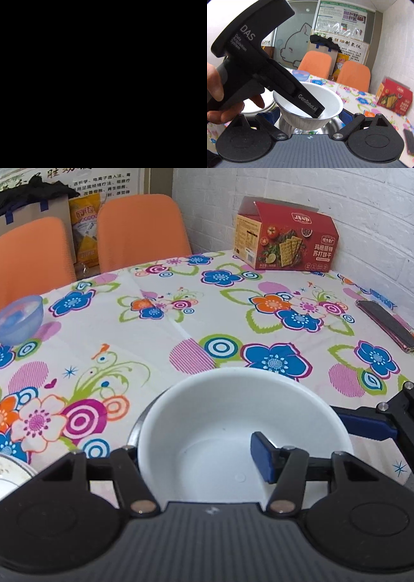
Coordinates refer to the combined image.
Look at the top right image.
Input: What is the direct line distance between the spot at (383, 50) and the white bowl at pixel (331, 102)?
A: 127.1 cm B: 68.7 cm
Output: A
Input: Camera distance of the white bowl at pixel (331, 102)?
A: 46.3 cm B: 80.0 cm C: 26.8 cm D: 15.5 cm
Output: D
Input: I wonder if the spot at (349, 49) is further away from the camera than the spot at (371, 113).
A: Yes B: No
Output: A
Input: quick q: the spot at (358, 28) farther from cam than the spot at (383, 50)?
A: No B: Yes
Output: B
Input: Give me the range from the camera to the spot at (372, 27).
A: 105.2 cm B: 231.3 cm C: 47.9 cm
Output: A
Input: For this image, determine the depth of the spot at (282, 83).
A: 4.6 cm B: 13.0 cm C: 21.8 cm D: 7.7 cm
Output: D
Input: depth of the spot at (268, 24)
A: 10.8 cm B: 6.5 cm
Output: B
